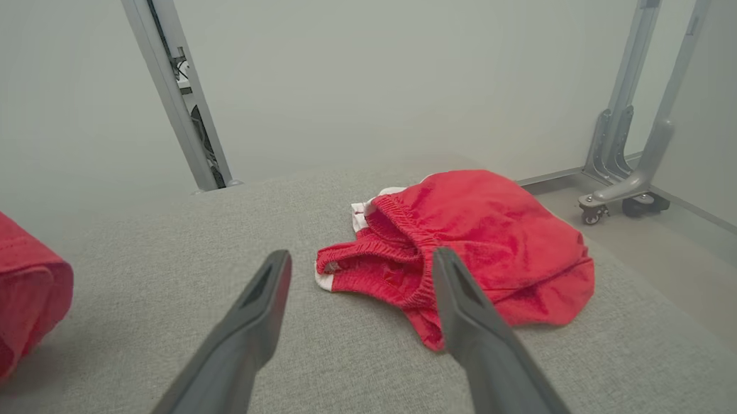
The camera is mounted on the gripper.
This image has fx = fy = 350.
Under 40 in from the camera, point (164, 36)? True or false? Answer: true
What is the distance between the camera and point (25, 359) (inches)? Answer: 8.4 in
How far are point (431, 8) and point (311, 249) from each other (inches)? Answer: 23.2 in
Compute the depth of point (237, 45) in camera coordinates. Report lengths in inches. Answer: 24.3 in
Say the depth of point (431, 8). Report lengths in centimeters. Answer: 68.5 cm
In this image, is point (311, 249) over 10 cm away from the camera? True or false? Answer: true
